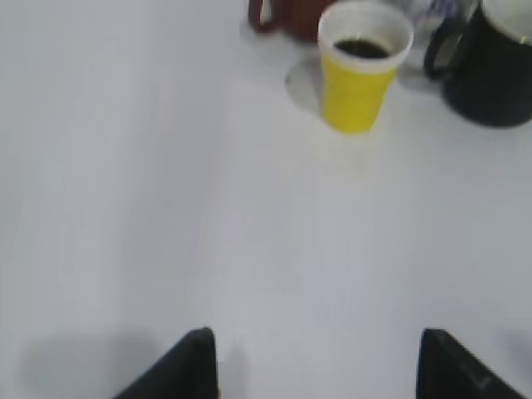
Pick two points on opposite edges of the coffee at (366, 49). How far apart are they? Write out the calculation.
Actual span ~ 4.3 cm
Edge pixels: (336, 43), (388, 54)
Span in pixels = sqrt((388 - 336)**2 + (54 - 43)**2) = 53 px
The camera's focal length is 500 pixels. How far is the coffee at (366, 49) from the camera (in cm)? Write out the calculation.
Depth = focal length * actual span / span in pixels = 500 * 4.3 / 53 = 40.6 cm
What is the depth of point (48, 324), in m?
0.32
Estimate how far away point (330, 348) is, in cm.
32.5
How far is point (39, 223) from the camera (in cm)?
35.8
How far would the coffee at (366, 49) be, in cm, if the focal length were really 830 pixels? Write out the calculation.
Depth = focal length * actual span / span in pixels = 830 * 4.3 / 53 = 67.3 cm
